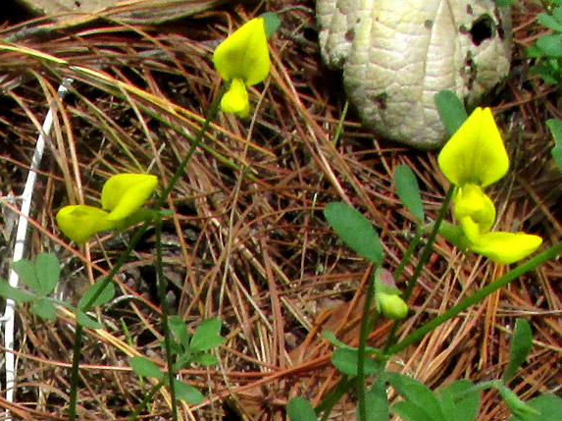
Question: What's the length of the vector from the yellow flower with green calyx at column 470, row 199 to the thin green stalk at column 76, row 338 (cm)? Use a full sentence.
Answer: The vector from the yellow flower with green calyx at column 470, row 199 to the thin green stalk at column 76, row 338 has a length of 5.4 cm.

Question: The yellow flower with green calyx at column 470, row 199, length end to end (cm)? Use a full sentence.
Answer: The actual length of the yellow flower with green calyx at column 470, row 199 is close to 1.7 cm.

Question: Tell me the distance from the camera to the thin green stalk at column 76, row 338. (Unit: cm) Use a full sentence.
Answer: The estimated depth of the thin green stalk at column 76, row 338 from the camera is 15.6 cm.

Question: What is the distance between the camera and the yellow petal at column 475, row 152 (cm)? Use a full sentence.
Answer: The camera is separated from the yellow petal at column 475, row 152 by 13.7 cm.

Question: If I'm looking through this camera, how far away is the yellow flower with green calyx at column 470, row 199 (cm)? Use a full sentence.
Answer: From the viewpoint of this photo, the yellow flower with green calyx at column 470, row 199 is 13.8 cm away.

